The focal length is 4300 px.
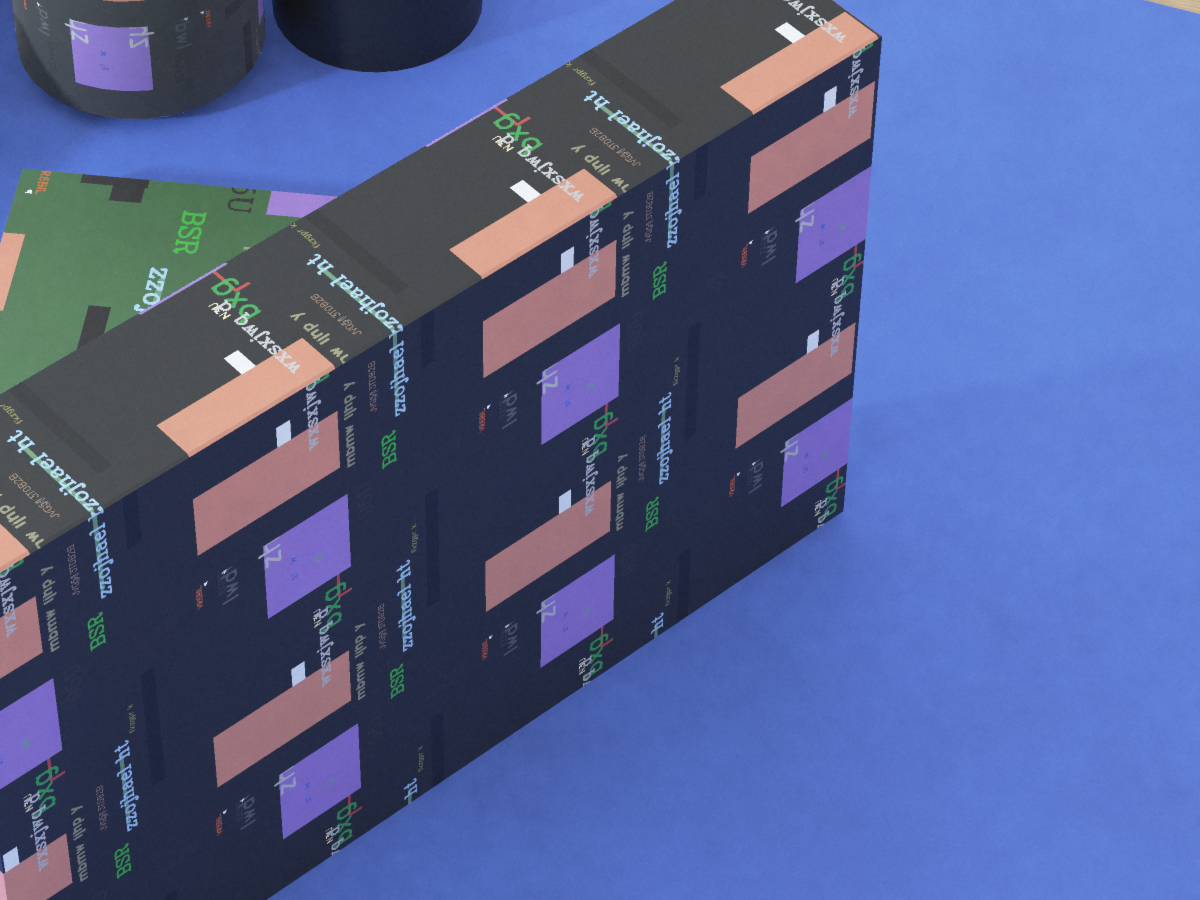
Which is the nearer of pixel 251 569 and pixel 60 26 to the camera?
pixel 251 569

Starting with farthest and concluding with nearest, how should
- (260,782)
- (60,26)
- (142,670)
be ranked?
(60,26), (260,782), (142,670)

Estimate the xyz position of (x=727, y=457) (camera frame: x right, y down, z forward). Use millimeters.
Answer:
(39, 2, 1315)

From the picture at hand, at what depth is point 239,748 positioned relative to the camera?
4.003ft

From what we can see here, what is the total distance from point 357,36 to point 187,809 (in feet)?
1.266

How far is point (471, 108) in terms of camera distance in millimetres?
1514

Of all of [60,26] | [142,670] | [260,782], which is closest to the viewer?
[142,670]

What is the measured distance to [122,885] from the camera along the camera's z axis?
1220mm

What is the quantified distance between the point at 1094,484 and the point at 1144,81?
0.196m

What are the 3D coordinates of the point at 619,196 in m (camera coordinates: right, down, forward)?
(0.005, -0.070, 1.190)

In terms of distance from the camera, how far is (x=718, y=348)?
1.274 meters

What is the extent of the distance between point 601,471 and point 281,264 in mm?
144

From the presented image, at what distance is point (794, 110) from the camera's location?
1226 mm

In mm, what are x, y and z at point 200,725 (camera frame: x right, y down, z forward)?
(-111, 77, 1199)

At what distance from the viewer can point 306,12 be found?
59.70 inches

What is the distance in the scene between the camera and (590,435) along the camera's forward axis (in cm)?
125.3

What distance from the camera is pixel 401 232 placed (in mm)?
1178

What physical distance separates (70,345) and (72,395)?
27.4 cm

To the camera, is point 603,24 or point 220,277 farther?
point 603,24

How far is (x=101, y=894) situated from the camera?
3.986 ft

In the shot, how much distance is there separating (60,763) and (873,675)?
0.293 metres

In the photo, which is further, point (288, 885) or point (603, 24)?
point (603, 24)

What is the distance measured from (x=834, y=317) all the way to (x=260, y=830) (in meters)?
0.235
